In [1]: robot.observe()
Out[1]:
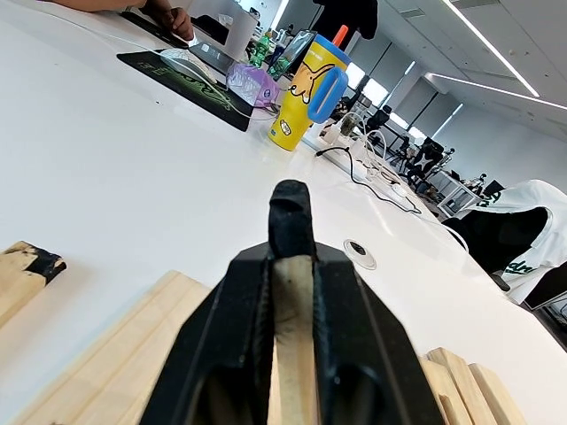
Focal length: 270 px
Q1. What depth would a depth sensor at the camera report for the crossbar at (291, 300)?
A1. Around 81 mm

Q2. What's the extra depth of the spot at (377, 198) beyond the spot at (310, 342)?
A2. Around 648 mm

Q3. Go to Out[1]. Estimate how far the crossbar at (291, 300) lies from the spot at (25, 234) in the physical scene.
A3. Around 173 mm

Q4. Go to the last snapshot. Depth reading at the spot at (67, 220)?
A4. Around 179 mm

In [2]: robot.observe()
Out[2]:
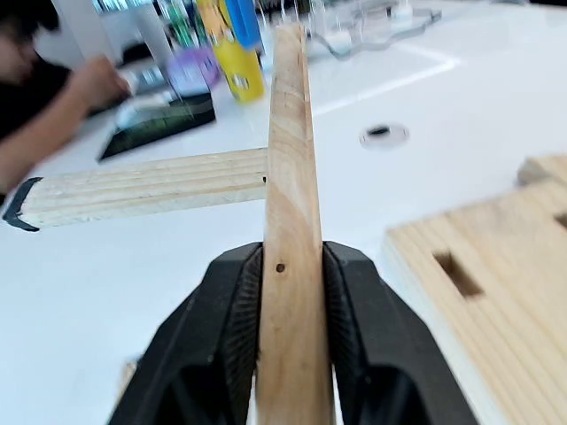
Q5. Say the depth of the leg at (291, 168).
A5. Around 113 mm

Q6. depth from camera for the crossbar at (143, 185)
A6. Around 132 mm

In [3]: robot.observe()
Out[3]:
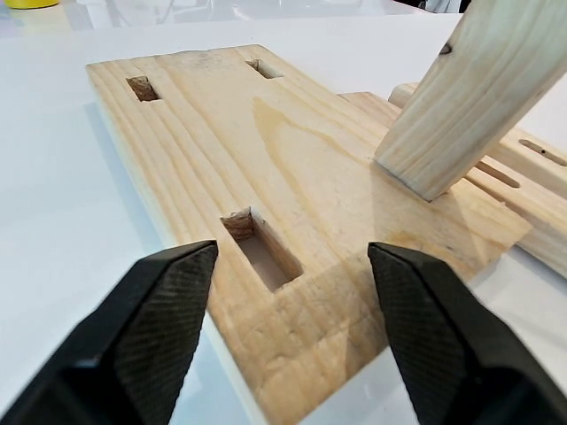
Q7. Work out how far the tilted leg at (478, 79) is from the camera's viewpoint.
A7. Around 107 mm

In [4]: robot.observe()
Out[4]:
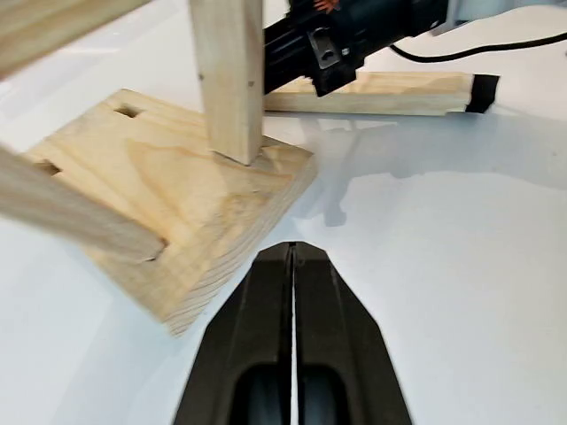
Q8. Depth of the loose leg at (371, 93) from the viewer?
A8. Around 226 mm

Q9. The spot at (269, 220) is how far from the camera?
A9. Around 178 mm

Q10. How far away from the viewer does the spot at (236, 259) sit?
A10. Around 164 mm

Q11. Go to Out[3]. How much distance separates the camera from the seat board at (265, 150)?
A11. Around 140 mm

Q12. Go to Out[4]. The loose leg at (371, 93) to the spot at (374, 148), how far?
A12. Around 50 mm

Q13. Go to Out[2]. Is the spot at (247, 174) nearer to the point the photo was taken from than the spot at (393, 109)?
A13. Yes

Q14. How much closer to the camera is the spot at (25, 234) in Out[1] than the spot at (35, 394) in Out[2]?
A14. 42 mm

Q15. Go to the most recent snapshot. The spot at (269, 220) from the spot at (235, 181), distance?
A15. Around 36 mm

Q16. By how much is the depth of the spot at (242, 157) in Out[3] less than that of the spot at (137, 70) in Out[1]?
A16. 320 mm

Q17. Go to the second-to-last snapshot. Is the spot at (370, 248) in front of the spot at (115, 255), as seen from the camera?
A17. Yes

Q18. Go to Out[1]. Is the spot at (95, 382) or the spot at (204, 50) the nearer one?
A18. The spot at (95, 382)

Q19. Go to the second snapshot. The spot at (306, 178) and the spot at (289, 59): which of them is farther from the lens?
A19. The spot at (289, 59)

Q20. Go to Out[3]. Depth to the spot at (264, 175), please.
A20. Around 129 mm

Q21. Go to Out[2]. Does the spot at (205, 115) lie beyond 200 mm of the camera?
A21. Yes

